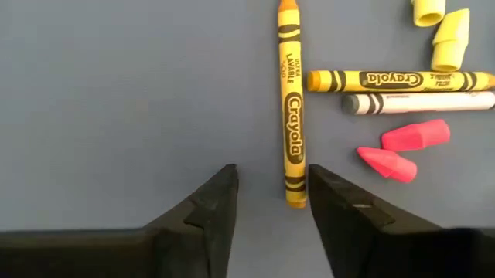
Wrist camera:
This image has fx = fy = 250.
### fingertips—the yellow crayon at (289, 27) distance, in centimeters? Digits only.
6.2

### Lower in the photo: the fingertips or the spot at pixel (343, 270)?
the spot at pixel (343, 270)

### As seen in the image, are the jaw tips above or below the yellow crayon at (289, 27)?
below

